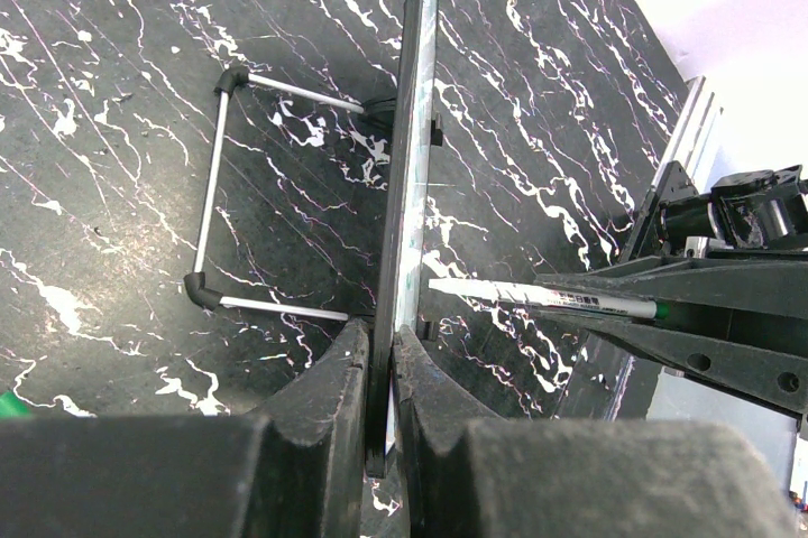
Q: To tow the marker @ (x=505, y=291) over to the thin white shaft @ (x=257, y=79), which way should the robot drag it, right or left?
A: left
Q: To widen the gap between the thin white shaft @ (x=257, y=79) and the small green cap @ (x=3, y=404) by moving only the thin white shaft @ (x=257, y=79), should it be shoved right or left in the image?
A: right
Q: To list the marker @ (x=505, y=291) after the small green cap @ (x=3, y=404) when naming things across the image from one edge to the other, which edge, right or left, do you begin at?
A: left
